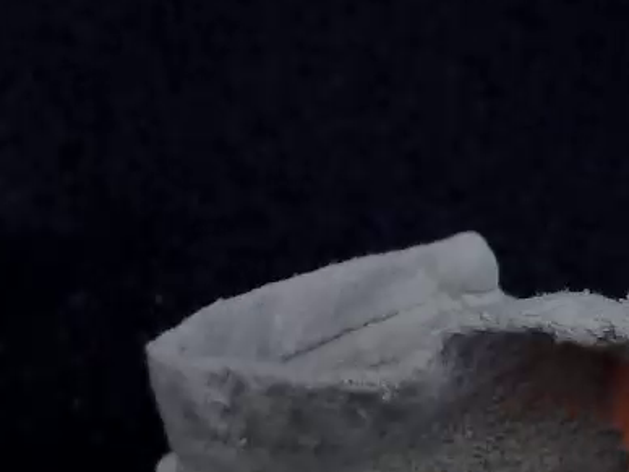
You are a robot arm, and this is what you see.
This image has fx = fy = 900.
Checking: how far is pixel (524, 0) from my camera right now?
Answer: About 9.8 inches.
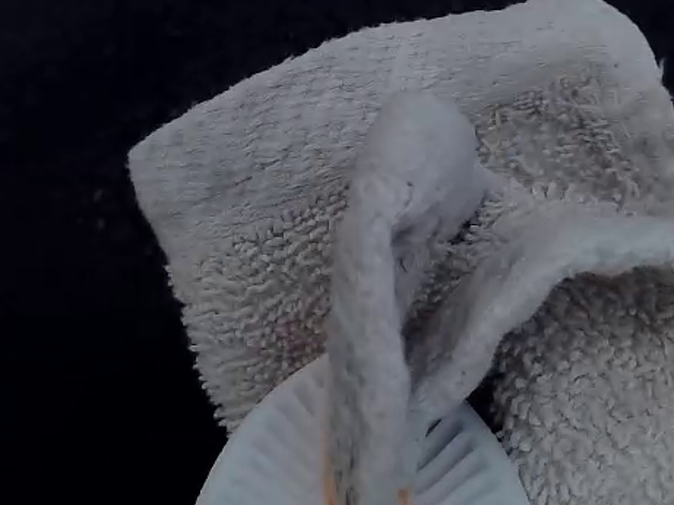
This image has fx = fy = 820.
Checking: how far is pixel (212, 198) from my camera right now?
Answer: About 5.4 inches.
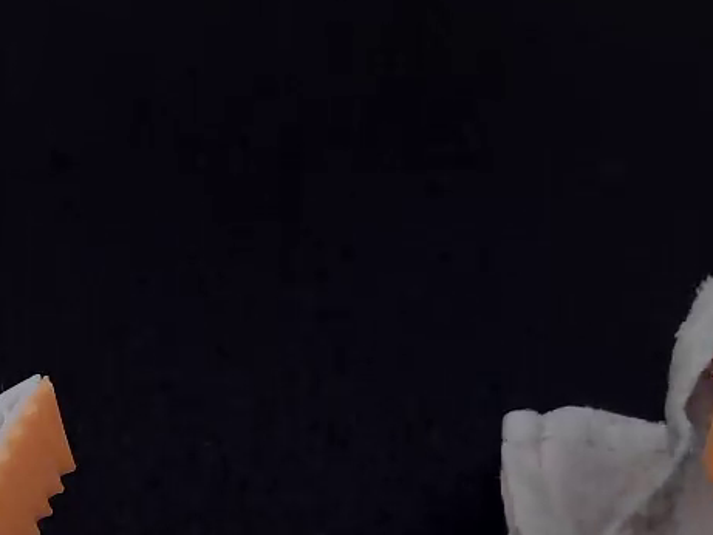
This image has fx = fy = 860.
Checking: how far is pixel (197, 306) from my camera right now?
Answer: About 13.2 inches.
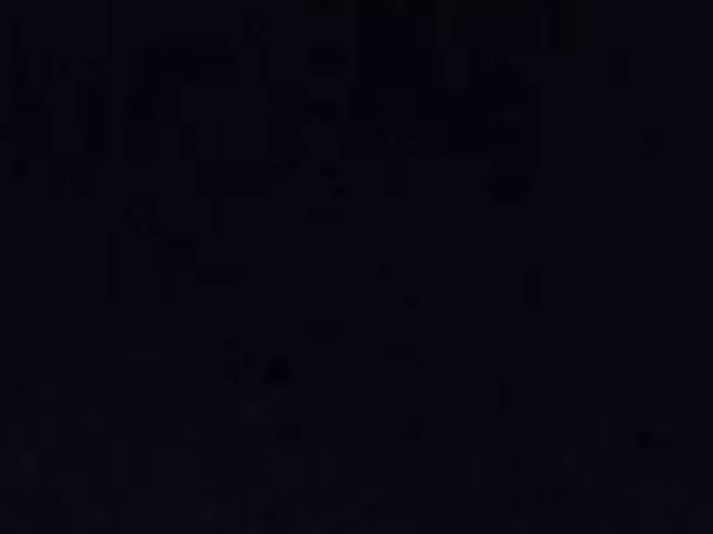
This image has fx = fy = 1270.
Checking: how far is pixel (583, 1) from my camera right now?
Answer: About 19.4 inches.
